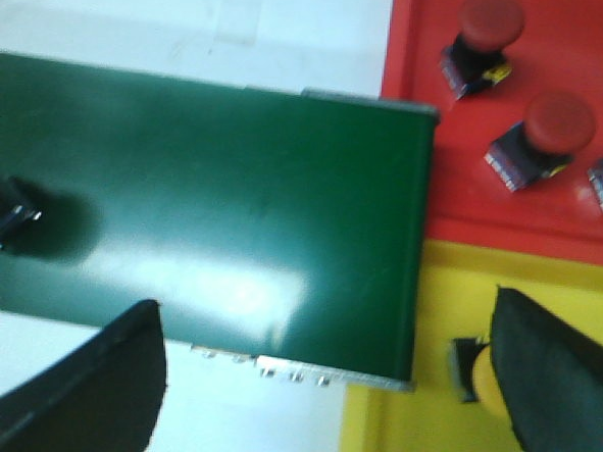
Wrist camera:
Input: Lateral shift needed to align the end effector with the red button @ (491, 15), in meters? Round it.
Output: 0.09 right
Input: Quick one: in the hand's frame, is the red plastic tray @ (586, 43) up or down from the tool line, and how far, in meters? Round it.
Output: 0.04 up
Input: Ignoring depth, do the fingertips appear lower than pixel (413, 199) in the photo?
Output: Yes.
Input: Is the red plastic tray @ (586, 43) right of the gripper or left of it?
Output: right
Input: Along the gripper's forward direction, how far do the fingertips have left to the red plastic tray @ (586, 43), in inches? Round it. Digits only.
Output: 11
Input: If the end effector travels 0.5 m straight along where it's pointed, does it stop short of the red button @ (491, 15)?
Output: No.
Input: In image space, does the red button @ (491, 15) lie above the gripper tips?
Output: Yes.
